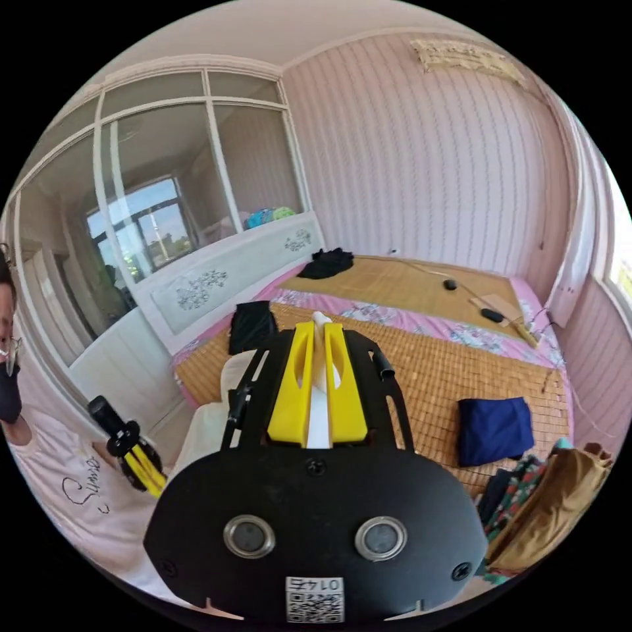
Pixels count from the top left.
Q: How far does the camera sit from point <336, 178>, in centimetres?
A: 125 centimetres
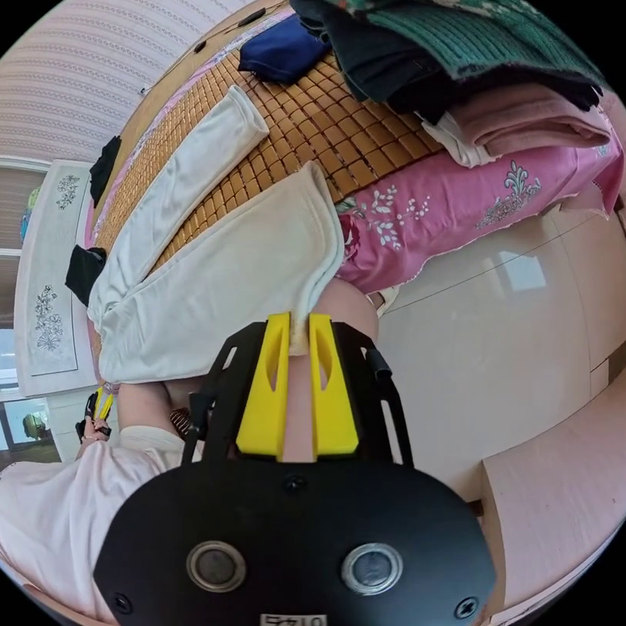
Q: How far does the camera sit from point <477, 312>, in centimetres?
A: 49 centimetres
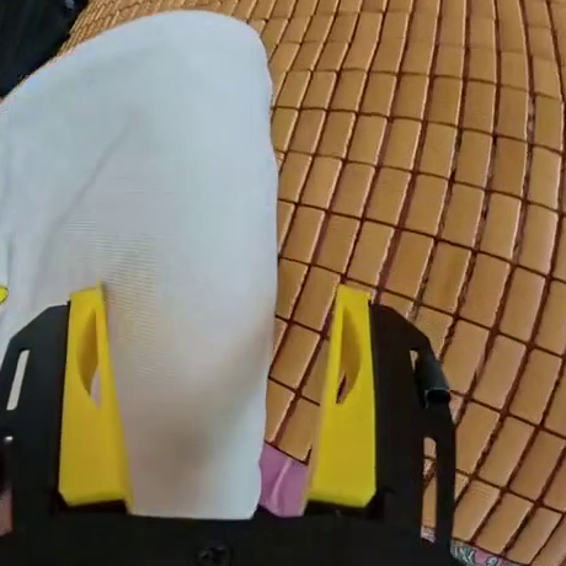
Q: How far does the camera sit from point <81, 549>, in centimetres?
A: 4 centimetres
